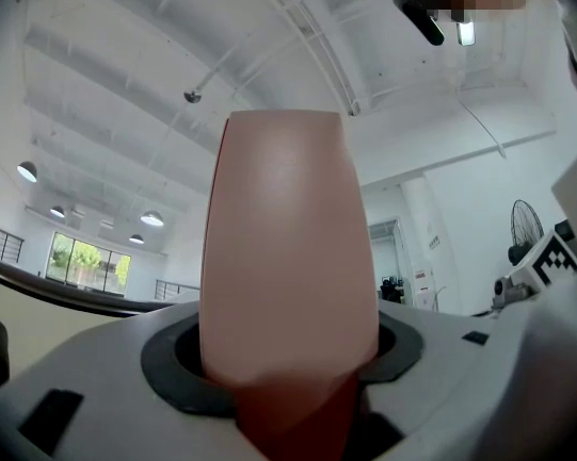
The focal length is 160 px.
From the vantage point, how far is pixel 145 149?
236.0cm

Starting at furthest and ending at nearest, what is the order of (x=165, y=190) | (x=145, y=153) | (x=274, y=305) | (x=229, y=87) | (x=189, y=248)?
(x=189, y=248)
(x=165, y=190)
(x=145, y=153)
(x=229, y=87)
(x=274, y=305)

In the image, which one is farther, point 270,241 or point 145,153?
point 145,153

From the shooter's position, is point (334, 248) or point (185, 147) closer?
point (334, 248)

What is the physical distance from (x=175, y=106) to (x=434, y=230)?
13.643 feet

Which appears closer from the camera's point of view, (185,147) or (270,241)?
(270,241)

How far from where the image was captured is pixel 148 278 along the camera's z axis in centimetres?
445.7

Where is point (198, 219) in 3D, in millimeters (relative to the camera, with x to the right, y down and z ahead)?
(-2366, -256, 3915)

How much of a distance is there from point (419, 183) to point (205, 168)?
3.97m

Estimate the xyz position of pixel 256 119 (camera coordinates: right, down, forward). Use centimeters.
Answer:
(-2.0, -6.8, 8.5)

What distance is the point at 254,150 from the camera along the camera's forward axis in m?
0.08

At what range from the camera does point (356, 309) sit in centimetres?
6.1

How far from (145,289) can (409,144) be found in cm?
753.5

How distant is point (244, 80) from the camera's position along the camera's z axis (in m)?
1.61

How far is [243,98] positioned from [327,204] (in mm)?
2582

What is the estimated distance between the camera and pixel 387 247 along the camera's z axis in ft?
12.12

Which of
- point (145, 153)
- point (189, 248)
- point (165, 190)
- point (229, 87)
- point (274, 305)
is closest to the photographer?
point (274, 305)

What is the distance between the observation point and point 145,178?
2.94 metres

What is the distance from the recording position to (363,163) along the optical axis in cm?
176.7

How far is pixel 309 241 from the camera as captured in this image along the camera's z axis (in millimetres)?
68

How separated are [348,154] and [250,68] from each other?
2.55 metres

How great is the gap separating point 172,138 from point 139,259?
4.53m

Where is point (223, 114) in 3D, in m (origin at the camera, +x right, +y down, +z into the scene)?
(-1.073, -1.904, 2.148)
